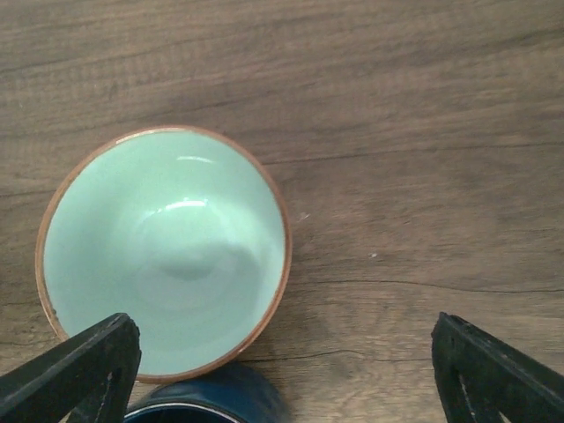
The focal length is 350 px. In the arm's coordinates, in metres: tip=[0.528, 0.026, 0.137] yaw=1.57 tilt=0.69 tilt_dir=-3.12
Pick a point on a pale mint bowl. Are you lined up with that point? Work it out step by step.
Pale mint bowl: pixel (165, 229)
Going straight down, the gripper lands at: (288, 316)
Error right in the image ≈ -0.070 m
Error up in the image ≈ 0.048 m
Image right, in the arm's axes = (cos(yaw), sin(yaw)) = (cos(1.57), sin(1.57)) = (0.001, 1.000)
Image up, in the arm's axes = (-sin(yaw), cos(yaw)) = (-1.000, 0.001)
Move = error right · image right + error up · image up = -0.070 · (0.001, 1.000) + 0.048 · (-1.000, 0.001) = (-0.048, -0.070) m
Goal = tip + move = (0.528, 0.026) + (-0.048, -0.070) = (0.480, -0.044) m
Length of the move = √((-0.048)² + (-0.070)²) = 0.085 m
Lined up (within 0.02 m)? 0.085 ≥ 0.02, so no
